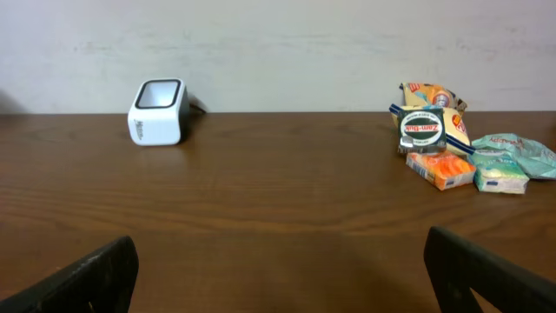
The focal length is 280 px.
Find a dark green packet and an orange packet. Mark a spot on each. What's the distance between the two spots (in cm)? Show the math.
Dark green packet: pixel (421, 130), depth ≈ 41.4 cm
Orange packet: pixel (443, 169), depth ≈ 37.7 cm
Difference in the image plane ≈ 5.6 cm
Depth difference = 41.4 − 37.7 = 3.7 cm
Straight-line distance = √(difference in the image plane² + depth difference²) = √(5.6² + 3.7²) = 6.7 cm
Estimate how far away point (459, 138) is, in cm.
41.3
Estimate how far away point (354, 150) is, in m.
0.476
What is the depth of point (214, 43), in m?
0.545
